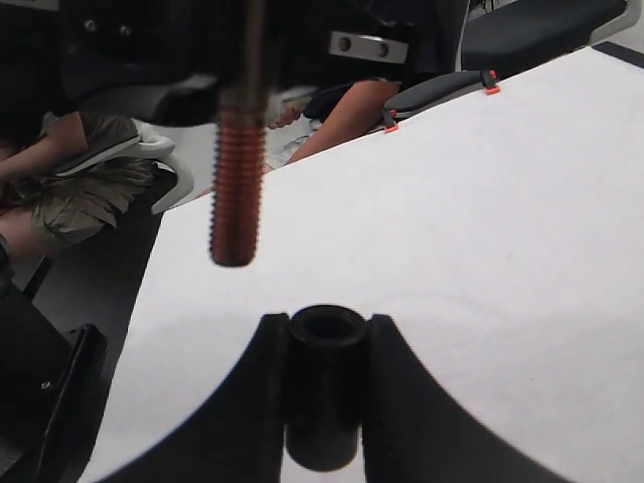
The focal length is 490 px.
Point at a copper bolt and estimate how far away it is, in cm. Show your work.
Pixel: (243, 131)
Endpoints: (231, 267), (243, 111)
Apparent size = sqrt((243 - 231)**2 + (267 - 111)**2) = 156 px
Physical size ~ 2.9 cm
Distance = focal length * physical size / apparent size = 490 * 2.9 / 156 = 9.1 cm
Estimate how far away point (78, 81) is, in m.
0.119
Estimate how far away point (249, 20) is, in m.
0.078
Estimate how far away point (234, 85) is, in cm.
8.2
